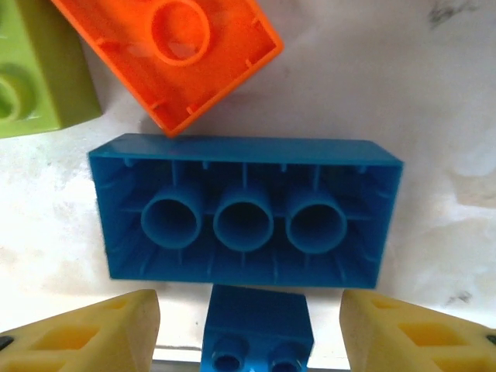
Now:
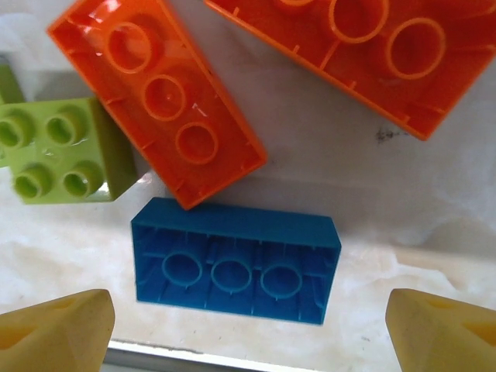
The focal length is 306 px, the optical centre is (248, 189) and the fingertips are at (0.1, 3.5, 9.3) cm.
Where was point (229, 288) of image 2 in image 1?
[240, 246]
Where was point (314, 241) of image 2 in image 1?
[362, 159]
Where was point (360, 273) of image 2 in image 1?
[407, 222]
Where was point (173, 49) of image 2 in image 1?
out of view
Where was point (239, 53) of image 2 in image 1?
out of view
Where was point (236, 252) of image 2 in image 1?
[247, 191]
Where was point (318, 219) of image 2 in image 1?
[356, 142]
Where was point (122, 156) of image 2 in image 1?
[72, 69]
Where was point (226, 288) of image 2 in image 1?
[237, 246]
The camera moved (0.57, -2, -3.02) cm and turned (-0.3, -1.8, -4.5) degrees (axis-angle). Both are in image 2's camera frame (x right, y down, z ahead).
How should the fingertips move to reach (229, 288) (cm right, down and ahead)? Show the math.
Same point in image 1: (240, 246)
Lens distortion: small
Corrected for the turn = (240, 246) rotated by (0.3, 1.8, 4.5) degrees = (245, 244)
Parallax in y = 244 − 288 = -44 px
Pixels from centre = 244 − 189 = 55 px
Depth = (focal length × move down − pixels from centre × move ahead) ÷ parallax = (306 × (-2) − 55 × (-3.02)) ÷ (-44) = (-612 − (-166.1)) ÷ (-44) = -445.9 ÷ (-44) = 10.1 cm
Right of the camera = (x − centre x) × depth ÷ focal length = (229 − 248) × 10.1 ÷ 306 = -0.6 cm
Down from the camera = (y − centre y) × depth ÷ focal length = (288 − 189) × 10.1 ÷ 306 = 3.3 cm
Offset = (right, down, depth) − fingertips = (-0.6, 3.3, 10.1) − (0.1, 3.5, 9.3) = (-0.7, -0.2, 0.8) cm
Between the fingers? maybe
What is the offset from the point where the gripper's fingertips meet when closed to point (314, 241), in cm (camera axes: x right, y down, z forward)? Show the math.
Same point in image 1: (362, 159)
Lens distortion: small
Corrected for the turn = (362, 159) rotated by (0.3, 1.8, 4.5) degrees = (375, 167)
Parallax in y = 167 − 241 = -74 px
Pixels from centre = 167 − 189 = -22 px
Depth = (focal length × move down − pixels from centre × move ahead) ÷ parallax = (306 × (-2) − (-22) × (-3.02)) ÷ (-74) = (-612 − 66.44) ÷ (-74) = -678.44 ÷ (-74) = 9.2 cm
Right of the camera = (x − centre x) × depth ÷ focal length = (314 − 248) × 9.2 ÷ 306 = 2.0 cm
Down from the camera = (y − centre y) × depth ÷ focal length = (241 − 189) × 9.2 ÷ 306 = 1.6 cm
Offset = (right, down, depth) − fingertips = (2.0, 1.6, 9.2) − (0.1, 3.5, 9.3) = (1.9, -1.9, -0.1) cm
Between the fingers? no
